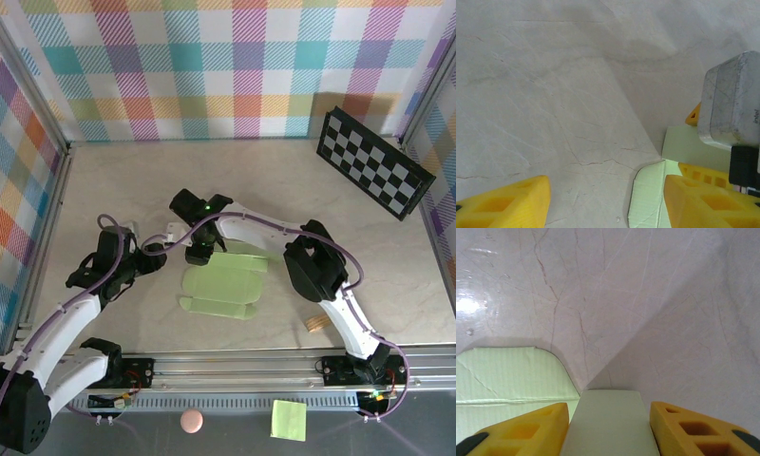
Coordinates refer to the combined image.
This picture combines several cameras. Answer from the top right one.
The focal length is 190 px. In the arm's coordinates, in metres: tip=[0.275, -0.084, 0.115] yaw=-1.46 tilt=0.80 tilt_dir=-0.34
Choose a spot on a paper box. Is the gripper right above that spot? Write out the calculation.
Paper box: at (646, 202)
Where the gripper would land: (565, 174)
Error right in the image ≈ 0.091 m
Error up in the image ≈ -0.032 m
Image right, in the arm's axes = (cos(yaw), sin(yaw)) = (cos(-1.46), sin(-1.46)) = (0.111, -0.994)
Image up, in the arm's axes = (-sin(yaw), cos(yaw)) = (0.994, 0.111)
Move = error right × image right + error up × image up = 0.091 × (0.111, -0.994) + (-0.032) × (0.994, 0.111) = (-0.022, -0.094) m
New position = tip + move = (0.275, -0.084) + (-0.022, -0.094) = (0.253, -0.178) m
Length of the move = √((-0.022)² + (-0.094)²) = 0.097 m
Lined up (within 0.02 m)? 0.097 ≥ 0.02, so no
